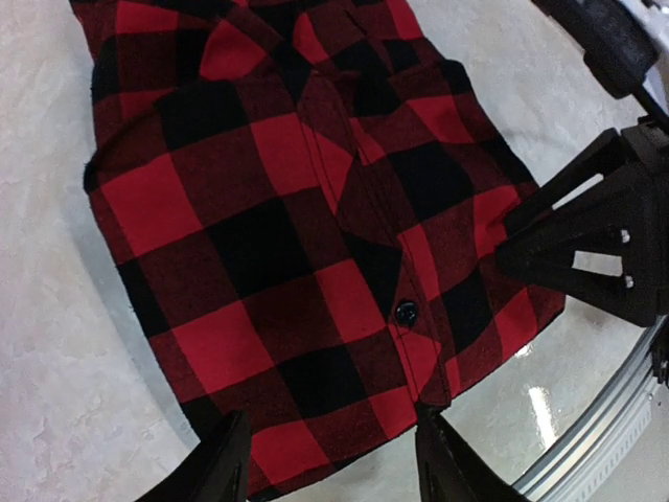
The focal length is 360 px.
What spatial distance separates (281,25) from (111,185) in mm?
147

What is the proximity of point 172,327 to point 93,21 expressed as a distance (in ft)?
0.64

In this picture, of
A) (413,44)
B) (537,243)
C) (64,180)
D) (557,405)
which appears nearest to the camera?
(537,243)

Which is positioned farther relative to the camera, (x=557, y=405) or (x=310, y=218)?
(x=557, y=405)

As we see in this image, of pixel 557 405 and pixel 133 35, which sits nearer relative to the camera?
pixel 133 35

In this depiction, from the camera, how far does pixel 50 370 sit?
6.93 inches

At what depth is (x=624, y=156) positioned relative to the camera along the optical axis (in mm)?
122

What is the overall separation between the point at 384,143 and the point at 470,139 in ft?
0.24

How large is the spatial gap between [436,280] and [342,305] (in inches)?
2.02

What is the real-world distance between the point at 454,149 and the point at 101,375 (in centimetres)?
26.2

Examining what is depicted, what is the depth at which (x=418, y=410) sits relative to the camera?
0.19 metres

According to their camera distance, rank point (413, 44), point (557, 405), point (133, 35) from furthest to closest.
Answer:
point (557, 405) → point (413, 44) → point (133, 35)

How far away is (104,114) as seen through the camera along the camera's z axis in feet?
0.55

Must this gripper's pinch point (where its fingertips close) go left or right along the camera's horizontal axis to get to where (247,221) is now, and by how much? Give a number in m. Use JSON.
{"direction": "left", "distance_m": 0.039}

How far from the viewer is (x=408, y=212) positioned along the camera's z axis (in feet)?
0.58

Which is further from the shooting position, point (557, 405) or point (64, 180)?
point (557, 405)

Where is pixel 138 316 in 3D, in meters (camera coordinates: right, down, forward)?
(-0.097, 0.035, 0.158)

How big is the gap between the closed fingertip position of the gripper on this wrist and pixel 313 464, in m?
0.13

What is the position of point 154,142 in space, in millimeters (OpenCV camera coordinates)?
(-79, -46, 141)

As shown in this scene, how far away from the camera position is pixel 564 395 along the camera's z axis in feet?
0.87

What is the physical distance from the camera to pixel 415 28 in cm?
23.8

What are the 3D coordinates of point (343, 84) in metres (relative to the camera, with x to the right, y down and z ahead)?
(0.006, -0.089, 0.182)

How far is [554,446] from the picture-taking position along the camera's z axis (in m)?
0.26

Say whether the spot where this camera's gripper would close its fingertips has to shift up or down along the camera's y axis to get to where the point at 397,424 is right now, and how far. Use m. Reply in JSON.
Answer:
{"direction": "down", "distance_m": 0.053}

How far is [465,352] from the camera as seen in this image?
7.57 inches

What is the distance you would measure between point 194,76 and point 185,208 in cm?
9.9

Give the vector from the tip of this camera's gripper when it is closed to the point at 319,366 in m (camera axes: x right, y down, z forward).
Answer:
(-0.007, 0.009, 0.082)
